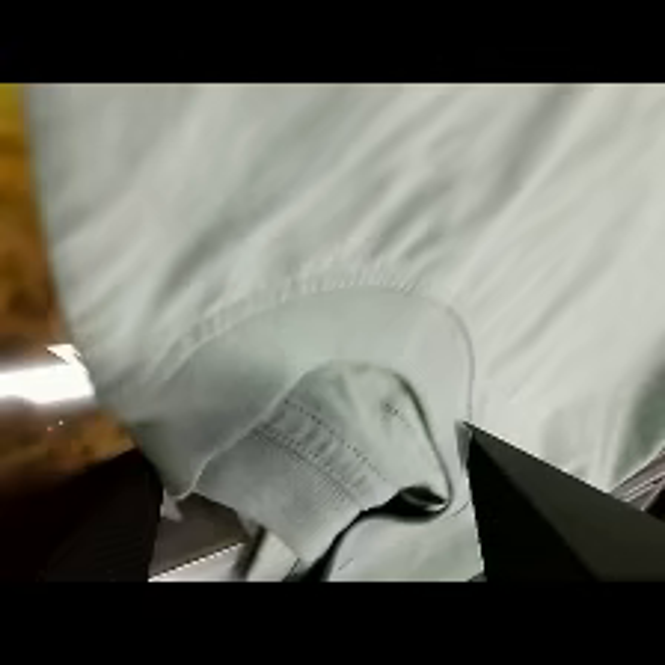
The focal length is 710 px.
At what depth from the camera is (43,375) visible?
14.4 cm

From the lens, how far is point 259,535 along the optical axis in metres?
0.234

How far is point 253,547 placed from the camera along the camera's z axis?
0.236m

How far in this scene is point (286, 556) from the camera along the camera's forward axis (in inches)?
9.98
